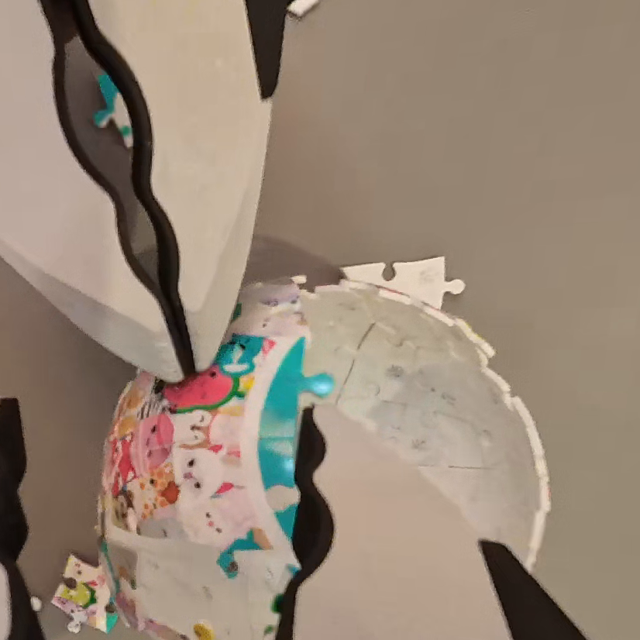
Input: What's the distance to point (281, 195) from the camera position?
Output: Approximately 26.6cm
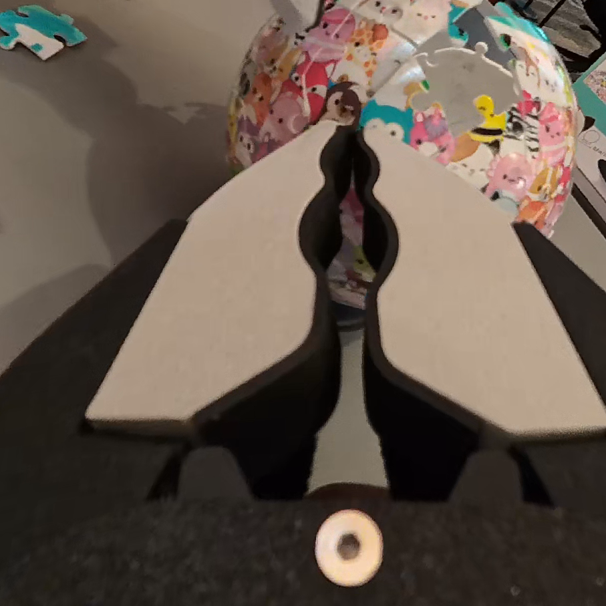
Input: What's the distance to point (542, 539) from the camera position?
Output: Approximately 5.4cm
